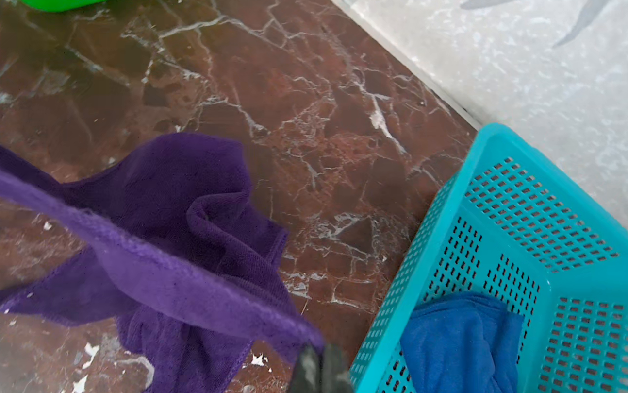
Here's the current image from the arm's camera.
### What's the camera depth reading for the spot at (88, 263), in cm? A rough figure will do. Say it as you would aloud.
twenty-eight centimetres

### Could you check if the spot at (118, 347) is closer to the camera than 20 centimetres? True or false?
false

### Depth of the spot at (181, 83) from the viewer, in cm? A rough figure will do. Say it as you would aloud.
thirty-six centimetres

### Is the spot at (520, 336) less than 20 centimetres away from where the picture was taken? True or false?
false

